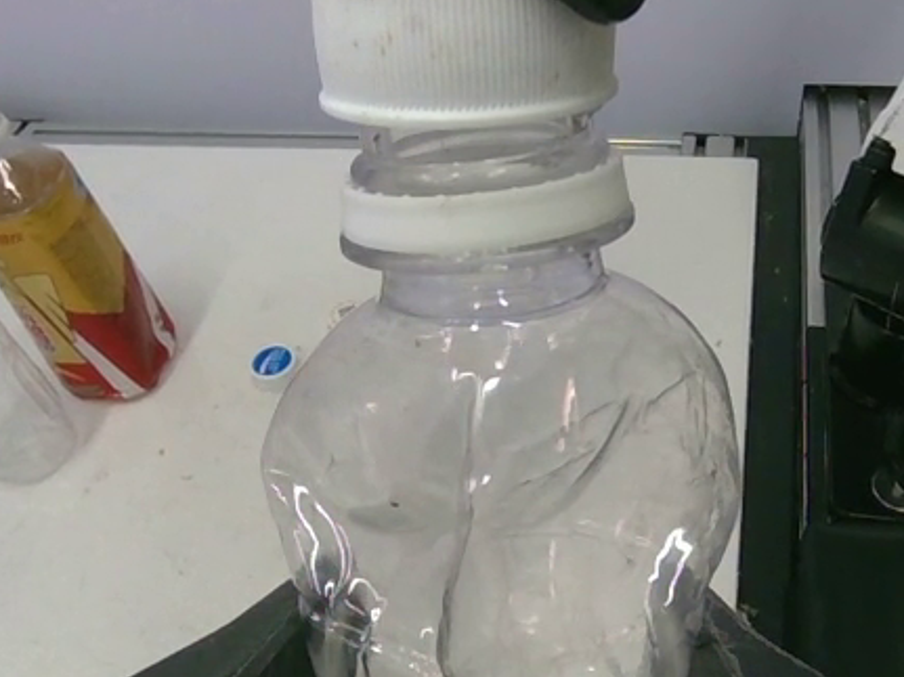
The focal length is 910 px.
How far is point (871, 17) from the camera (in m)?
0.647
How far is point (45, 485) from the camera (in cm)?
52.8
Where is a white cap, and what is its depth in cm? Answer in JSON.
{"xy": [454, 49], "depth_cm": 7.7}
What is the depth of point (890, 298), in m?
0.418
